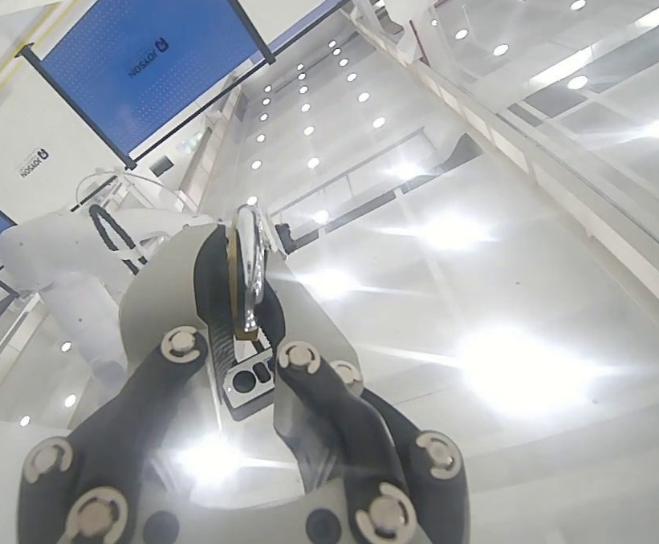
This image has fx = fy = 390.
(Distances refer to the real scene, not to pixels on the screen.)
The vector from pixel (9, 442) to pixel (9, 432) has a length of two centimetres.
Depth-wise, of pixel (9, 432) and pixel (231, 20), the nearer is pixel (9, 432).
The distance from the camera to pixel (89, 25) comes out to two hundred forty-four centimetres.
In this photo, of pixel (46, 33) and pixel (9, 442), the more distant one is pixel (46, 33).
